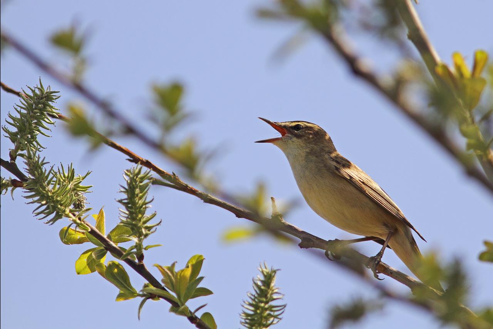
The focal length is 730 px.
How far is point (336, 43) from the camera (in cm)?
16.1
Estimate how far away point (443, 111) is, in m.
0.160
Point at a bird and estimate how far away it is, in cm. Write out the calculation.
Pixel: (347, 194)
Edge pixels: (261, 117), (441, 291)
Size in pixels = √((441 − 261)² + (291 − 117)²) = 250 px
Real size ≈ 11.8 cm
Depth = focal length × real size ÷ size in pixels = 730 × 11.8 ÷ 250 = 34.5 cm
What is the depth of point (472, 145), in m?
0.165
